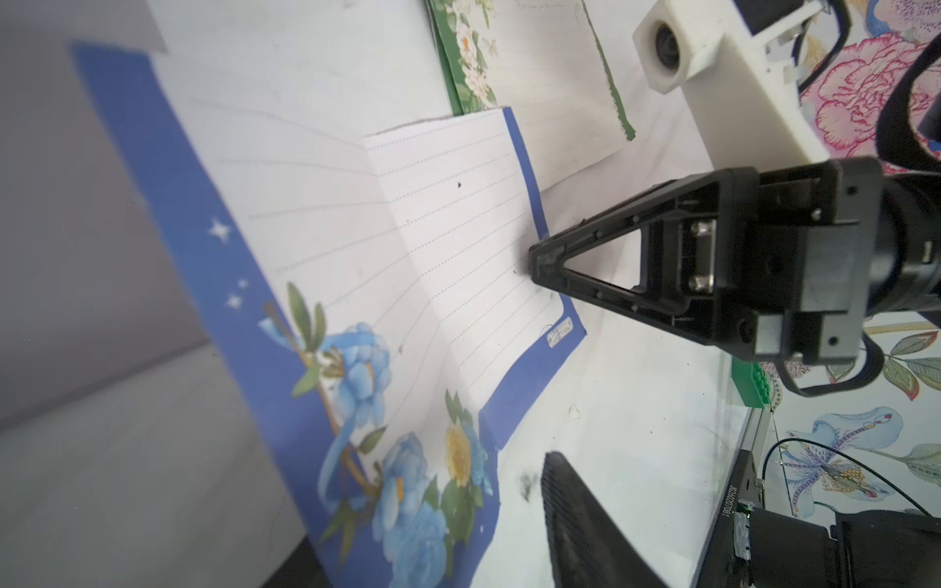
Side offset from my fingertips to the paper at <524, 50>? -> 33 mm to the right
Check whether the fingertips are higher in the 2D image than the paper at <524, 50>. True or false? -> false
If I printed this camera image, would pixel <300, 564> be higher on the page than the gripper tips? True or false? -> false
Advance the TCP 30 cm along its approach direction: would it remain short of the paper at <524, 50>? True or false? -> false
